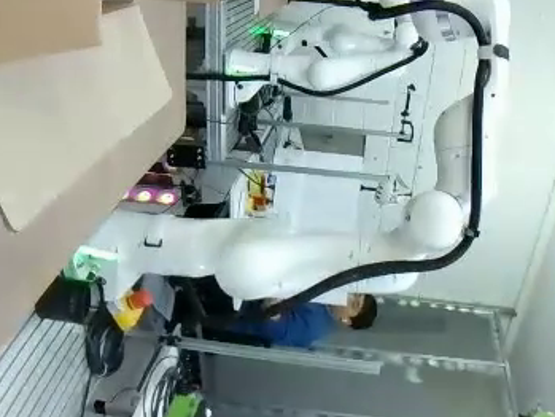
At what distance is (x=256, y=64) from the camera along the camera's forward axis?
201.4 cm

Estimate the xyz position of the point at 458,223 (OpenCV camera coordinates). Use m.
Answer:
(0.262, 0.019, 0.809)

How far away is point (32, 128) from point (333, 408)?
3.066 m

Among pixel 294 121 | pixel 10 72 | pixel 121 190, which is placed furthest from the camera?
pixel 294 121

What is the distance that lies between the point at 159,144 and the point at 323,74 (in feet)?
3.473

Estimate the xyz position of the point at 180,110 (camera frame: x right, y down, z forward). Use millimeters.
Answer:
(-197, -200, 1152)

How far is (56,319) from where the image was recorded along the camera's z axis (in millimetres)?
935

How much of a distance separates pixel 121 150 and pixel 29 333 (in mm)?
348

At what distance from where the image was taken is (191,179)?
253.4 cm

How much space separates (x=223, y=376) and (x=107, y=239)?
254.2 centimetres

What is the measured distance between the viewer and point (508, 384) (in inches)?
131.48

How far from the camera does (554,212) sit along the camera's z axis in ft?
11.115

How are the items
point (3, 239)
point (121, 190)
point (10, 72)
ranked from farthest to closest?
point (121, 190), point (3, 239), point (10, 72)

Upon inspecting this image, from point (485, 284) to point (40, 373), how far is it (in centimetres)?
342.8

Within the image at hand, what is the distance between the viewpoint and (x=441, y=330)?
376.3 cm

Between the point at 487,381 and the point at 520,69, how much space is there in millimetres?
1938

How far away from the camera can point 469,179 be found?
0.810 metres

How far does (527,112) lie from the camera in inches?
125.71

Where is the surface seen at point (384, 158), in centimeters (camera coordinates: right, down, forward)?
(60.4, -29.2, 325.6)

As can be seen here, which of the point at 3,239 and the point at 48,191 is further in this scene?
the point at 3,239

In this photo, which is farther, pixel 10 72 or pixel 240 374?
pixel 240 374

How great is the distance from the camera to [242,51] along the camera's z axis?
6.621 ft

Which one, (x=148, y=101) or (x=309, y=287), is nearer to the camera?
(x=148, y=101)
